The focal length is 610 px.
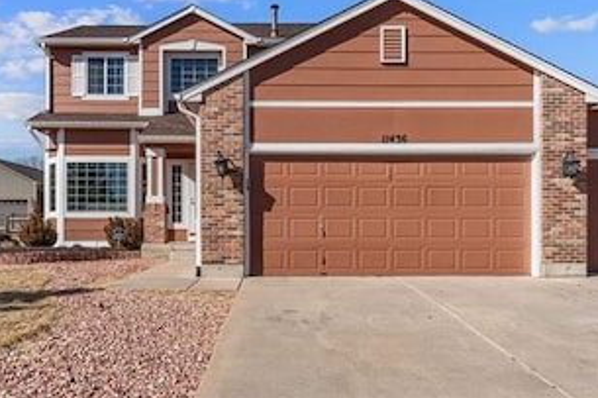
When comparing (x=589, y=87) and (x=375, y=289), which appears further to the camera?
(x=589, y=87)

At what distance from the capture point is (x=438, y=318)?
769cm

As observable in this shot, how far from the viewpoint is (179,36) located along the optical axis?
717 inches

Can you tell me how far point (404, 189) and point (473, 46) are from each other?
3.03 metres

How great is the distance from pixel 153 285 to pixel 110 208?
835 centimetres

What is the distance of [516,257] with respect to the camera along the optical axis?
11.9 metres

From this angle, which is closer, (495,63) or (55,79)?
(495,63)

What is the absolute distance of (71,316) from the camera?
7.59 meters

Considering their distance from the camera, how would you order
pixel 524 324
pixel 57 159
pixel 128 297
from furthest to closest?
pixel 57 159 → pixel 128 297 → pixel 524 324

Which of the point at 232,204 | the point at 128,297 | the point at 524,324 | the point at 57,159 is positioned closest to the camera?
the point at 524,324

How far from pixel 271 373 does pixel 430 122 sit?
25.2 feet

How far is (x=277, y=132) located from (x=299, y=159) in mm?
662

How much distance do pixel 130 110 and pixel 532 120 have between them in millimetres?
11486

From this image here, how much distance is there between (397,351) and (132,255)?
10.9 m

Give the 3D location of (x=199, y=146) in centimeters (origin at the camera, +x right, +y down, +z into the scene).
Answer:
(-190, -99, 1145)

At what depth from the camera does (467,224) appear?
1184cm

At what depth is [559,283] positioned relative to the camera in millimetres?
10932

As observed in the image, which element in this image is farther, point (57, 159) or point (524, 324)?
point (57, 159)

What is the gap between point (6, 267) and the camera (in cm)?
1318

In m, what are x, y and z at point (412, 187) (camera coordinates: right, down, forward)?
(2.14, -0.21, 11.75)

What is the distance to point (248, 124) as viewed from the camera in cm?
1152

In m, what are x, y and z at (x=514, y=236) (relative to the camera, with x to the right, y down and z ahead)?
(4.09, 0.72, 11.89)

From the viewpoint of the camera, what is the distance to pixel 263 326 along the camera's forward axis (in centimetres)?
717
